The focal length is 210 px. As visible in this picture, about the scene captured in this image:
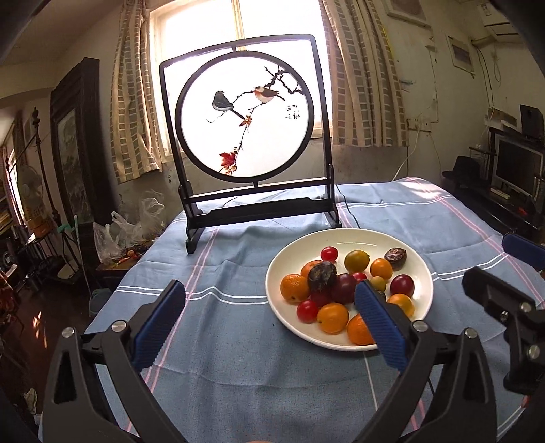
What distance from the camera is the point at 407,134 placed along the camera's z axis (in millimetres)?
844

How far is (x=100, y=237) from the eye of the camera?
0.89 meters

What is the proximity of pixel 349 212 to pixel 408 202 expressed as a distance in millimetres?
206

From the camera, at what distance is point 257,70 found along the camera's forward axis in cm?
35.6

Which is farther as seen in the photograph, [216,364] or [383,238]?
[383,238]

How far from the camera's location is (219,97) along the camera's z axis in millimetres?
375

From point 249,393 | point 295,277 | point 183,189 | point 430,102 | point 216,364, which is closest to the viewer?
point 249,393

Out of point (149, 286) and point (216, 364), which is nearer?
point (216, 364)

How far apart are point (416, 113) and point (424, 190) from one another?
2.451 feet

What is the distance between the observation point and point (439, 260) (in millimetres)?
302

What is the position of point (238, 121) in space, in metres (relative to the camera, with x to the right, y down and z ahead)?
(-0.064, -0.219, 0.404)

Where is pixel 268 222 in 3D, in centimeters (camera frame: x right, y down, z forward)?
(-0.1, -0.3, 53.3)

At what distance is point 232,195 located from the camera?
0.48 metres

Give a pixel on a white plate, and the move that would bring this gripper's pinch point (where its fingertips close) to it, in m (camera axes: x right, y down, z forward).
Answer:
(417, 303), offset (0.208, 0.077, 0.093)

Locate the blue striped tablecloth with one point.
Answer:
(211, 341)

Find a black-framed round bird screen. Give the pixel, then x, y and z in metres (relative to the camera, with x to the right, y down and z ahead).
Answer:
(245,116), at (-0.050, -0.228, 0.401)

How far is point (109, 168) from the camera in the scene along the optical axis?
1.13 metres

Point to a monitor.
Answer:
(518, 170)

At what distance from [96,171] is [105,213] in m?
0.31

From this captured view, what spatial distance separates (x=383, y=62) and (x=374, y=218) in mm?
895

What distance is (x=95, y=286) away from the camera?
3.911 ft
